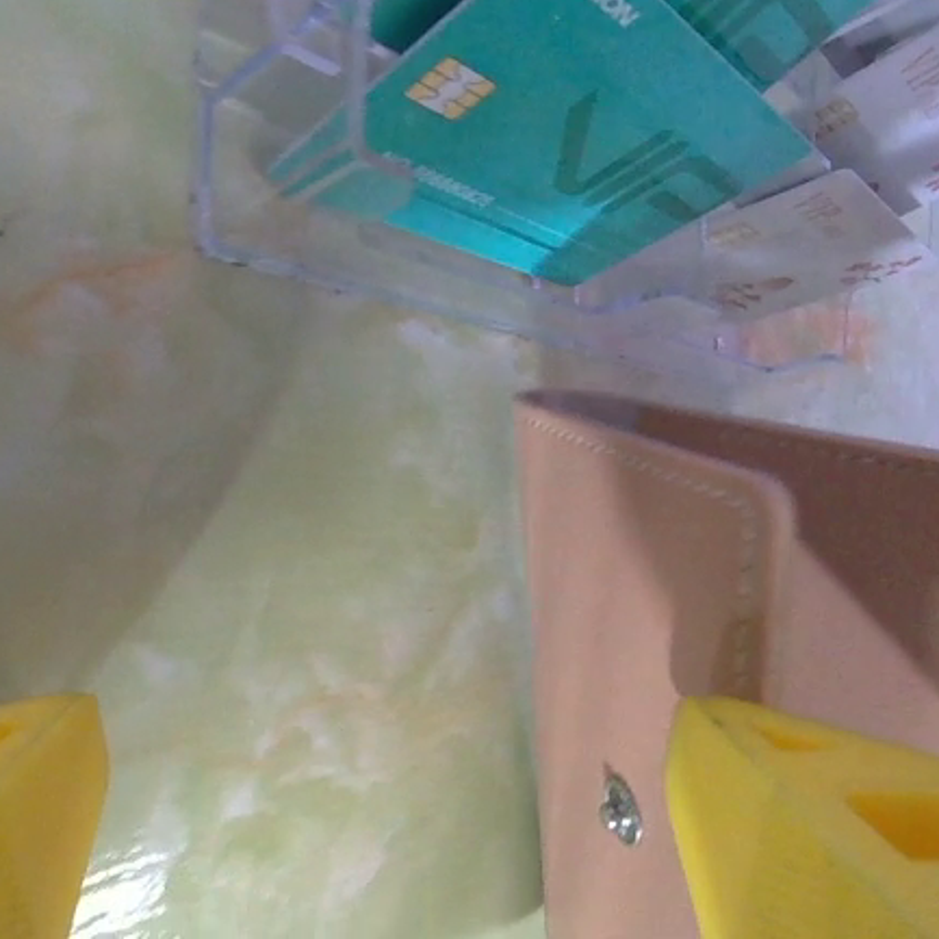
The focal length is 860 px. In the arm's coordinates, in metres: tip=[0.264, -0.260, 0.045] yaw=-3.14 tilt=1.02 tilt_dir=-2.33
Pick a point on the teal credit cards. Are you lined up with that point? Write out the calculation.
Teal credit cards: at (593, 94)
Spot straight below the gripper: (210, 657)
Gap right in the image ≈ 0.032 m
Gap up in the image ≈ 0.081 m
Image right, in the arm's axes = (cos(yaw), sin(yaw)) = (cos(-3.14), sin(-3.14)) = (-1.000, -0.002)
Image up, in the arm's axes = (-sin(yaw), cos(yaw)) = (0.002, -1.000)
Move = gap right × image right + gap up × image up = 0.032 × (-1.000, -0.002) + 0.081 × (0.002, -1.000) = (-0.032, -0.081) m
Goal = tip + move = (0.264, -0.260) + (-0.032, -0.081) = (0.232, -0.341) m
Distance to move = √((-0.032)² + (-0.081)²) = 0.087 m
Lined up (within 0.02 m)? 0.087 ≥ 0.02, so no
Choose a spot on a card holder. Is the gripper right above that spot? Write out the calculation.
Card holder: at (701, 614)
Spot straight below the gripper: (210, 657)
Gap right in the image ≈ 0.033 m
Gap up in the image ≈ 0.008 m
Image right, in the arm's axes = (cos(yaw), sin(yaw)) = (cos(-3.14), sin(-3.14)) = (-1.000, -0.002)
Image up, in the arm's axes = (-sin(yaw), cos(yaw)) = (0.002, -1.000)
Move = gap right × image right + gap up × image up = 0.033 × (-1.000, -0.002) + 0.008 × (0.002, -1.000) = (-0.033, -0.008) m
Goal = tip + move = (0.264, -0.260) + (-0.033, -0.008) = (0.231, -0.268) m
Distance to move = √((-0.033)² + (-0.008)²) = 0.034 m
Lined up (within 0.02 m)? 0.034 ≥ 0.02, so no
